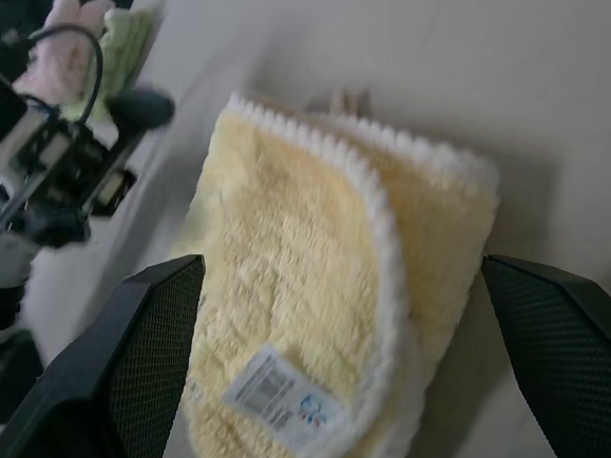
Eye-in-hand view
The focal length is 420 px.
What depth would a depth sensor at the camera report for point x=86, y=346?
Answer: 6.2 cm
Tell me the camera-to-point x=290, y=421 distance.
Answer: 13.0 cm
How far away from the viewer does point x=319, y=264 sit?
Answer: 14.2 cm
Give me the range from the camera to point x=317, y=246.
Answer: 14.5 cm
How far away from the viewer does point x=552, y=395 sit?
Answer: 7.5 cm
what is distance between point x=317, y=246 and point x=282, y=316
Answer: 2.7 cm
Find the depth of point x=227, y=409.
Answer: 15.0 cm
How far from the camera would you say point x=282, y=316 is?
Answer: 14.6 cm
